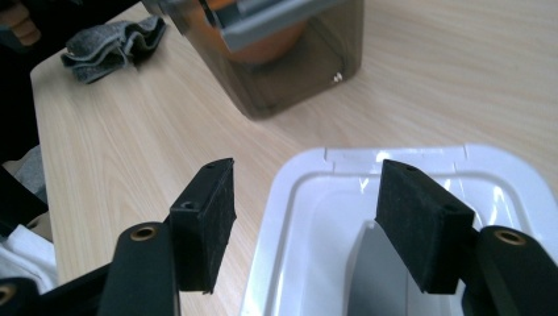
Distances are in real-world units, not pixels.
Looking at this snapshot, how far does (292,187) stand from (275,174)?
28 mm

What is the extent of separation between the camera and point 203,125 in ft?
0.95

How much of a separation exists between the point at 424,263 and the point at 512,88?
211mm

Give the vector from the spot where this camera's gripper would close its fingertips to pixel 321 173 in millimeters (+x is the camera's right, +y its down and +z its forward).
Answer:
(23, 5, 98)

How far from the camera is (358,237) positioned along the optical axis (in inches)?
7.21

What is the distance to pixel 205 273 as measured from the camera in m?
0.07

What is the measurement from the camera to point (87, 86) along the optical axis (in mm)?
416

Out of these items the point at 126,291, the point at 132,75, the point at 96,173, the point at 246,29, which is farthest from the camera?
the point at 132,75

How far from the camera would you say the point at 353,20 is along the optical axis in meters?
0.22

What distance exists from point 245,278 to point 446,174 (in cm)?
15.2

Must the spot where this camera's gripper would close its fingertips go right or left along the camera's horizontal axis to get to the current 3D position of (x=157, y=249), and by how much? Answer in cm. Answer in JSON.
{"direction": "left", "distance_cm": 3.5}

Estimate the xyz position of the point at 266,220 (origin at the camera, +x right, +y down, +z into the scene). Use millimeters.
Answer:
(-9, 43, 197)

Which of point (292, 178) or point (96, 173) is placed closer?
point (292, 178)

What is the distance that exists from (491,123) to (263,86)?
171 mm

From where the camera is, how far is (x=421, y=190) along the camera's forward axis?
0.256ft

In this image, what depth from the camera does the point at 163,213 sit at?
9.47 inches

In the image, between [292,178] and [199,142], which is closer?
[292,178]

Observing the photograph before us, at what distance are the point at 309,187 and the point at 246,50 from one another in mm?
108

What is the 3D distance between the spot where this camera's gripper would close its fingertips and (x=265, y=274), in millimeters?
93

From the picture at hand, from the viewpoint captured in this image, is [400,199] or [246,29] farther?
[246,29]

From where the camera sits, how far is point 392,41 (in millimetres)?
281

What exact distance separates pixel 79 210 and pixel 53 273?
124mm

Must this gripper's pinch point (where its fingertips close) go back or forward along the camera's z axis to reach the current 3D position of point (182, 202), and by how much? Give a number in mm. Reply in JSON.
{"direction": "back", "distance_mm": 40}

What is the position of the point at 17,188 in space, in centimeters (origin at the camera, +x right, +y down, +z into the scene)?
(-45.8, 5.4, 49.9)

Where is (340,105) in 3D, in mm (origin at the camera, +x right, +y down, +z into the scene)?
(54, -46, 253)

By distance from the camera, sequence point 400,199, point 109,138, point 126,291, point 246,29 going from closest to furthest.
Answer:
point 126,291 < point 400,199 < point 246,29 < point 109,138

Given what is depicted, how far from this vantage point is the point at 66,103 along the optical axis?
1.322ft
